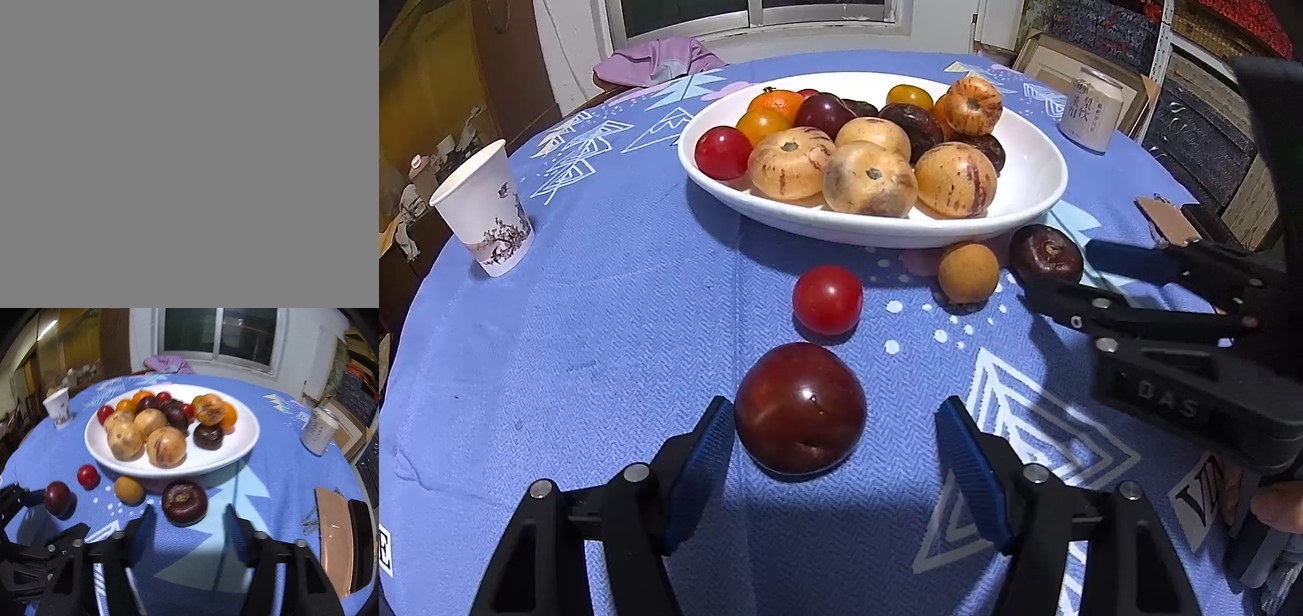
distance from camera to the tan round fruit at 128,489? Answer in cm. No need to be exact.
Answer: 12 cm
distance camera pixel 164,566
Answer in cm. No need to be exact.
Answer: 10 cm
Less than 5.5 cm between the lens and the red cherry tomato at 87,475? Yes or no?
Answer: no
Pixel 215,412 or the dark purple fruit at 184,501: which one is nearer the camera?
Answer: the dark purple fruit at 184,501
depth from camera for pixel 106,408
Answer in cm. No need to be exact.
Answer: 18 cm
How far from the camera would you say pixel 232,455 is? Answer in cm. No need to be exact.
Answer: 15 cm
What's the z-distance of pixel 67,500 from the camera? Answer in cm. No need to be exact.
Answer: 11 cm
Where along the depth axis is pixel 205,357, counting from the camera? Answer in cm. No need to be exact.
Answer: 107 cm
